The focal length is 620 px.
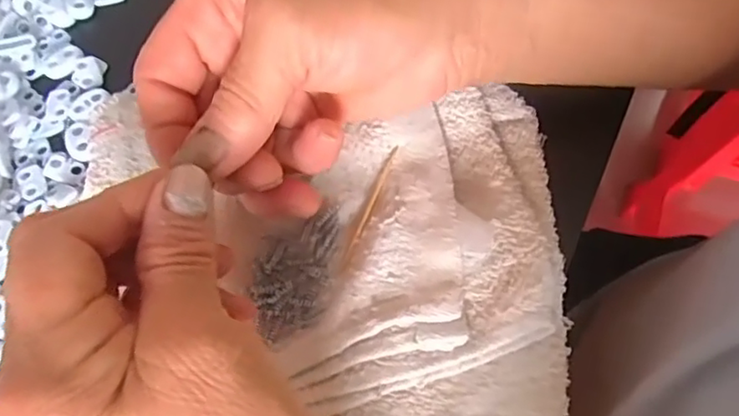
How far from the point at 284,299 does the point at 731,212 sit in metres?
1.008

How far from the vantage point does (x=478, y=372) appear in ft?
0.811

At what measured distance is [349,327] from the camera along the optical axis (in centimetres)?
24.5

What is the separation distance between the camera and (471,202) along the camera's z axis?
0.875 feet

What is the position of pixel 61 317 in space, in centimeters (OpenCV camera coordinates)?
(-7.9, 2.8, 15.9)

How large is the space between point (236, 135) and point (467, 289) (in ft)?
0.369

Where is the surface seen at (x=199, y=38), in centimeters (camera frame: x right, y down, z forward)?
(-5.8, -5.8, 21.2)

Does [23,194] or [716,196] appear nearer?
[23,194]

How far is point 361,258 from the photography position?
0.256 meters

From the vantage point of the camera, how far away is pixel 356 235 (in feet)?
0.868

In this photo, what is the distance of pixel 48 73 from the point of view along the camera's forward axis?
0.333 m

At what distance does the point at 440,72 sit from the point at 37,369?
15.9 cm

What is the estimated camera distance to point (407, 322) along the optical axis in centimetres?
24.3

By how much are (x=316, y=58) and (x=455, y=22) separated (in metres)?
0.051

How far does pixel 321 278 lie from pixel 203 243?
0.079m

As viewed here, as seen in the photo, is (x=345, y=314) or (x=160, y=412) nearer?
(x=160, y=412)

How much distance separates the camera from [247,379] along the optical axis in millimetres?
167

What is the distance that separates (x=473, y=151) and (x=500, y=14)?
0.254 ft

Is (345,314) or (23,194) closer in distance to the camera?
(345,314)

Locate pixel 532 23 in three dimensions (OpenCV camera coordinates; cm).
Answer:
(6.0, -6.8, 22.9)

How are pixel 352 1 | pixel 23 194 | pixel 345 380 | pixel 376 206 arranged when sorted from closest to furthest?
pixel 352 1
pixel 345 380
pixel 376 206
pixel 23 194

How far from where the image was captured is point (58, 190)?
300 mm

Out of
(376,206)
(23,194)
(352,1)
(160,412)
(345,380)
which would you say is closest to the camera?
(160,412)
